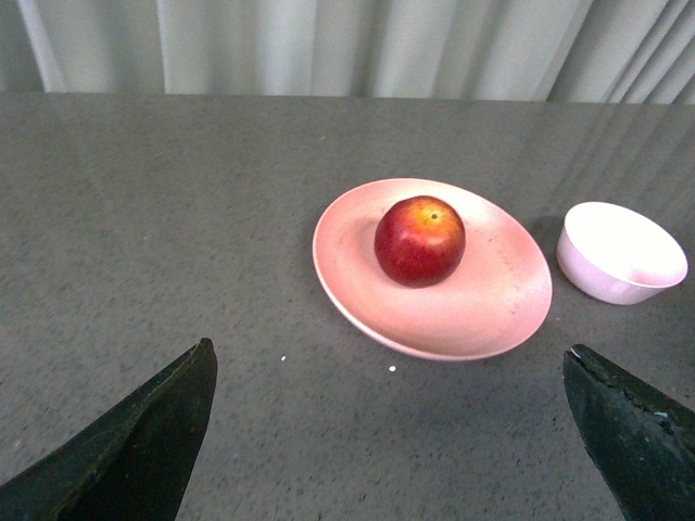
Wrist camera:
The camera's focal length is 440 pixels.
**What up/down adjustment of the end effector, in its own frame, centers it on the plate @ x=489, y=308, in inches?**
6.2 down

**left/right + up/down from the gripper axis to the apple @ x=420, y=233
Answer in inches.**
2.0 to the right; 3.3 down

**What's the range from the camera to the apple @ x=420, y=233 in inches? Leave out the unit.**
14.0

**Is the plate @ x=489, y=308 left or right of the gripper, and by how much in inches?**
4.7 to the right

